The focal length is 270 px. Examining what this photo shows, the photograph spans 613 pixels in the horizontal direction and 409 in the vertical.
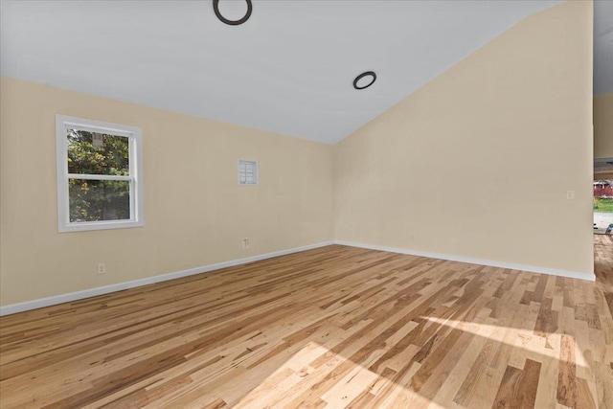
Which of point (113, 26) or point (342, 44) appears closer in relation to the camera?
point (113, 26)

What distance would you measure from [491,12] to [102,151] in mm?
5538

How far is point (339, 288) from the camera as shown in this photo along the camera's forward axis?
332 cm

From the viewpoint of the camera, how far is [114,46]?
2.66m

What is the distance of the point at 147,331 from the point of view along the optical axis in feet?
7.52

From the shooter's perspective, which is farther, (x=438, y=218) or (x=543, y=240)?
(x=438, y=218)

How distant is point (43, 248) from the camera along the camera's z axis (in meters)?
2.84

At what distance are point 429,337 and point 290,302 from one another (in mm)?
1390

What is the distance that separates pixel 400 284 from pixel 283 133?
346 cm

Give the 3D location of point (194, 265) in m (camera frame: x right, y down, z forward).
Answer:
(-1.69, 0.93, 4.04)

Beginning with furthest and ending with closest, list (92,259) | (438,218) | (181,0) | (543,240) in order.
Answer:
(438,218)
(543,240)
(92,259)
(181,0)

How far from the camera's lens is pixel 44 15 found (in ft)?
7.38

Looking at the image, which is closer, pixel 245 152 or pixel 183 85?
pixel 183 85

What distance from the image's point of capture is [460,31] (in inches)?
154

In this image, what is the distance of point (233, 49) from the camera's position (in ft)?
10.0

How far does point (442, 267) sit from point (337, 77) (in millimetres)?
3419

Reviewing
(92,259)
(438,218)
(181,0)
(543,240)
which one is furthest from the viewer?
(438,218)

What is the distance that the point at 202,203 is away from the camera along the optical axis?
411cm

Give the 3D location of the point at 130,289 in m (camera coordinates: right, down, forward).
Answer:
(-2.20, 1.07, 3.35)

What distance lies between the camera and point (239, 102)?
400 centimetres

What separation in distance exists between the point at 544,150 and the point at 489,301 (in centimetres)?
260

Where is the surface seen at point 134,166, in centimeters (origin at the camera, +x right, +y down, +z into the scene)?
(-223, -50, 347)

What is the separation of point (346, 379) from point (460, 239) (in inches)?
154
